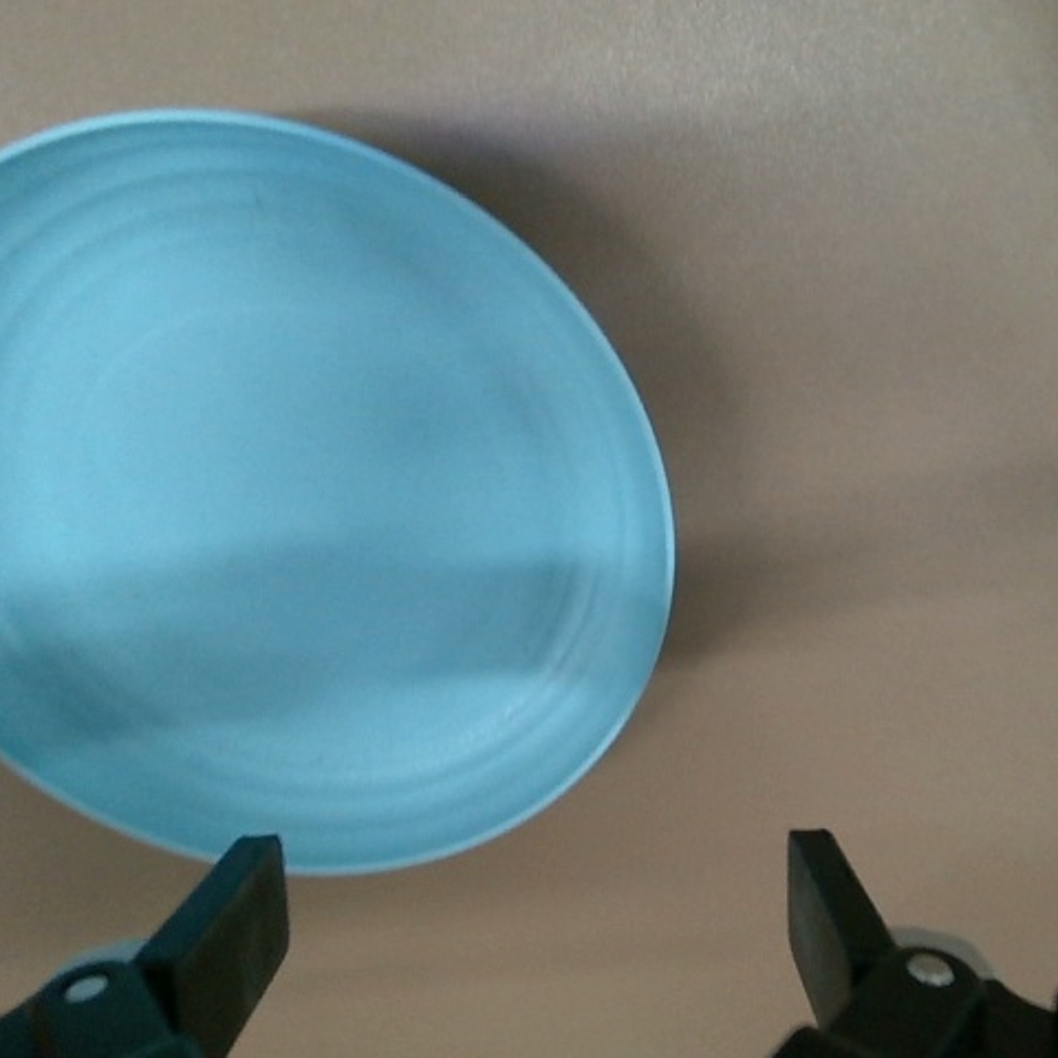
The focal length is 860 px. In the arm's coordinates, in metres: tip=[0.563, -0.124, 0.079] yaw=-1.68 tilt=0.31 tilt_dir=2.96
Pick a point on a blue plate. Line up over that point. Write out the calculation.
Blue plate: at (278, 534)
Where the gripper would land: (560, 621)
Offset right in the image ≈ -0.075 m
Offset up in the image ≈ 0.027 m
Image right, in the arm's axes = (cos(yaw), sin(yaw)) = (cos(-1.68), sin(-1.68)) = (-0.109, -0.994)
Image up, in the arm's axes = (-sin(yaw), cos(yaw)) = (0.994, -0.109)
Move = offset right · image right + offset up · image up = -0.075 · (-0.109, -0.994) + 0.027 · (0.994, -0.109) = (0.035, 0.072) m
Goal = tip + move = (0.563, -0.124) + (0.035, 0.072) = (0.598, -0.052) m
Length of the move = √(0.035² + 0.072²) = 0.080 m
Lined up already (within 0.02 m)? 0.080 ≥ 0.02, so no
